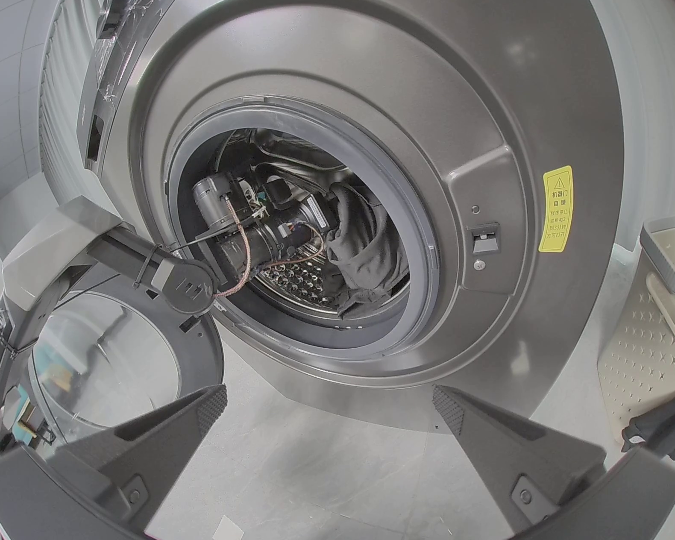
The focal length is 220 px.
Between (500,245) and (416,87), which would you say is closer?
(416,87)

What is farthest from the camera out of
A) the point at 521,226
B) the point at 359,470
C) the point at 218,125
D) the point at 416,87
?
the point at 359,470

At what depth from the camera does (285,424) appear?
55.0 cm

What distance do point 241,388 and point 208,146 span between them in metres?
0.815

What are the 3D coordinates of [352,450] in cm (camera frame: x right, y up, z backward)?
(4.1, -42.8, -43.6)

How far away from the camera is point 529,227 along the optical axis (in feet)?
0.371

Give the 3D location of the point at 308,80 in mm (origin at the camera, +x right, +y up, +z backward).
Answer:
(-17, 117, -112)

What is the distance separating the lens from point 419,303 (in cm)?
18.8

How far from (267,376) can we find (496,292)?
54.2cm

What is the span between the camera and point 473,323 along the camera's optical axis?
0.597ft

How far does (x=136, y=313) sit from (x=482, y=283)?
1.469ft

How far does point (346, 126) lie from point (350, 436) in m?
0.605

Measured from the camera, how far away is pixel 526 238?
0.118 meters

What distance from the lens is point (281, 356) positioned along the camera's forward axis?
0.385 m

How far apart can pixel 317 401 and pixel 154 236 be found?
509 mm

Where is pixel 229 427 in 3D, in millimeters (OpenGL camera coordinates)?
(-354, -527, -588)

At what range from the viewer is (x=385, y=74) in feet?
0.315

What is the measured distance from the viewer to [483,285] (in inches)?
6.10

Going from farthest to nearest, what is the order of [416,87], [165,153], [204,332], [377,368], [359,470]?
1. [359,470]
2. [204,332]
3. [377,368]
4. [165,153]
5. [416,87]

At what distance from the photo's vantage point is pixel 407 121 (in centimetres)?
11.1

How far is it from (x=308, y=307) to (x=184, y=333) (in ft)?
0.725

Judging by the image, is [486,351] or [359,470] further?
[359,470]
